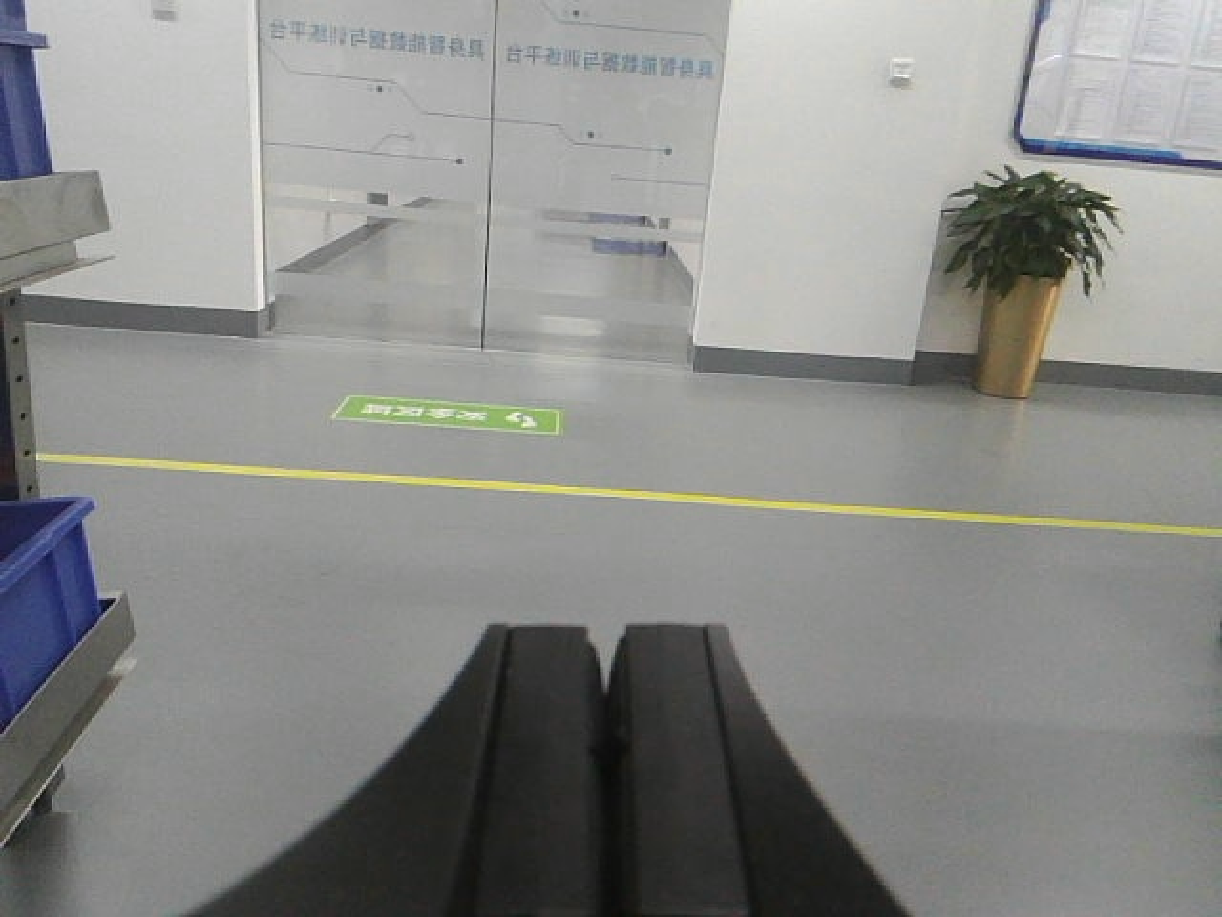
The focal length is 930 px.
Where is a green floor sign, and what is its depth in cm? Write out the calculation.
Position in the image: (443, 417)
Endpoints: (339, 406), (562, 423)
Span in pixels = √((562 - 339)² + (423 - 406)²) = 224 px
Real span ≈ 75.6 cm
Distance = focal length × real span / span in pixels = 930 × 75.6 / 224 = 313.9 cm
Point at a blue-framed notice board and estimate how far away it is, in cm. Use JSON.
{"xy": [1125, 77], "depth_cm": 394.3}
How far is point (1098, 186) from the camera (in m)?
4.075
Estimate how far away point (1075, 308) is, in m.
4.226
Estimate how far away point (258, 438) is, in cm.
281.7
